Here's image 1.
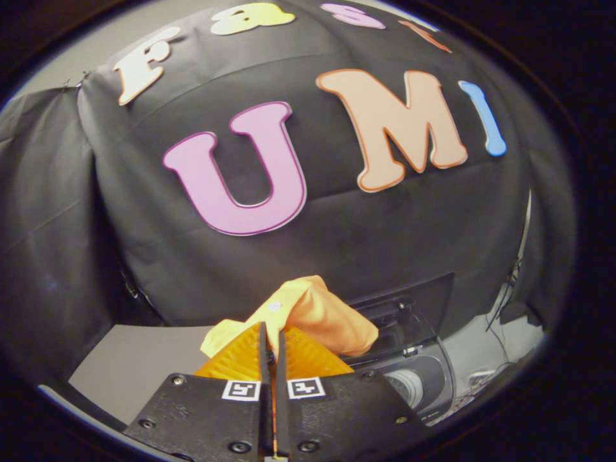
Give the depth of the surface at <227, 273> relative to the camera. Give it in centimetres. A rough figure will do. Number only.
52
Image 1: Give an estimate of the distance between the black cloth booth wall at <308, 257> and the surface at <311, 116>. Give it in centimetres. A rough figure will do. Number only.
39
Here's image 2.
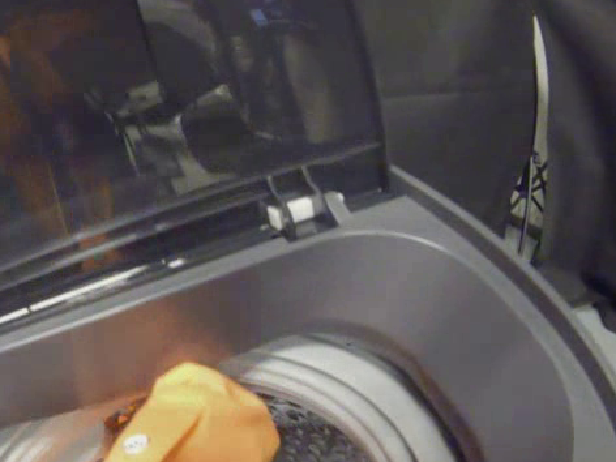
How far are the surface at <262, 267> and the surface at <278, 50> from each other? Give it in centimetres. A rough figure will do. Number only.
15
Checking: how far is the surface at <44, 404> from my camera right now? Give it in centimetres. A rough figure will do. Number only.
20
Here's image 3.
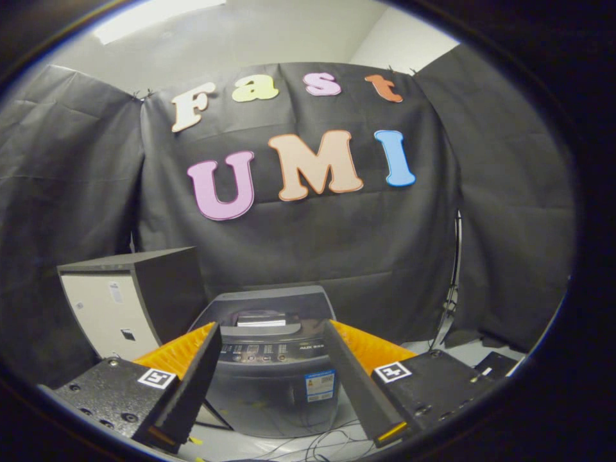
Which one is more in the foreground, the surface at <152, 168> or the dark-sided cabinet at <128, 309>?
dark-sided cabinet at <128, 309>
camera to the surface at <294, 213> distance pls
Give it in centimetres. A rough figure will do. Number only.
96
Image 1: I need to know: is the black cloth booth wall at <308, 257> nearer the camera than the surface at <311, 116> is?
no
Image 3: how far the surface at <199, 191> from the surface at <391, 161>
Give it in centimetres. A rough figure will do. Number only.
98
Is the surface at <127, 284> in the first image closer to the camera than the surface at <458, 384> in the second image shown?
no
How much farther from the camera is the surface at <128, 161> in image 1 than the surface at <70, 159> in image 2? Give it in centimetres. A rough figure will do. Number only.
19
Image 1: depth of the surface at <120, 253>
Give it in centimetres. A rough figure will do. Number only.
51
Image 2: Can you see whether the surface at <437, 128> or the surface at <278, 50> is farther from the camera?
surface at <437, 128>
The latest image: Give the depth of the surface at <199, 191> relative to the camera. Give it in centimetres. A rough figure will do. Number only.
92
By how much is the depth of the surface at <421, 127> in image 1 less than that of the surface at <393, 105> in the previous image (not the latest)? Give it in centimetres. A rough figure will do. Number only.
23
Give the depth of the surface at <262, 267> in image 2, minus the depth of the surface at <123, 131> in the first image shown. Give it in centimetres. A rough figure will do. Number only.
-15
